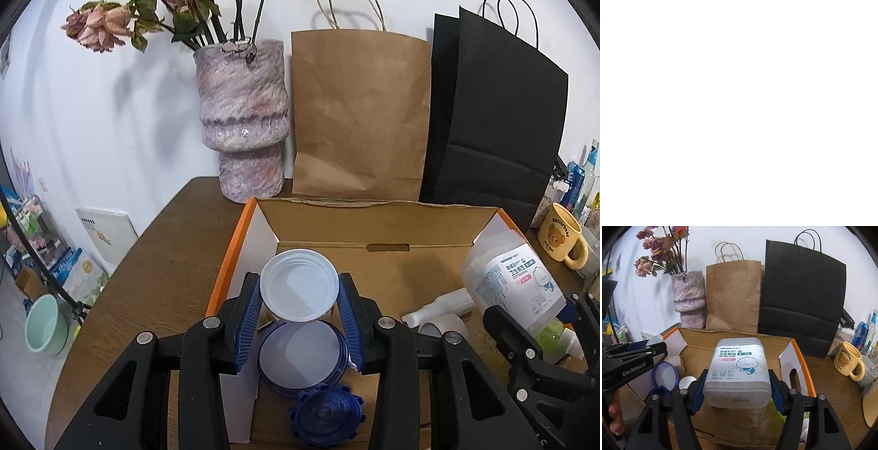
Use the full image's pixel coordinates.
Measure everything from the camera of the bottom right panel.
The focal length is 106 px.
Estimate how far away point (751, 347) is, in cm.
12.2
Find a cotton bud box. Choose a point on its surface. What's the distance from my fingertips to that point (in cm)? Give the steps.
Where the fingertips would meet: at (739, 371), depth ≈ 12.9 cm
Cotton bud box: at (738, 372), depth ≈ 9.2 cm
Ahead = object depth − fingertip depth = 9.2 − 12.9 = -3.7 cm
Right of the fingertips ≈ -0.1 cm
Down from the fingertips ≈ -1.0 cm
Straight-line distance = √(ahead² + right² + down²) = √((-3.7)² + (-0.1)² + (-1.0)²) = 3.8 cm
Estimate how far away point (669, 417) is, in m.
0.126
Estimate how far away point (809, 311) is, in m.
0.232
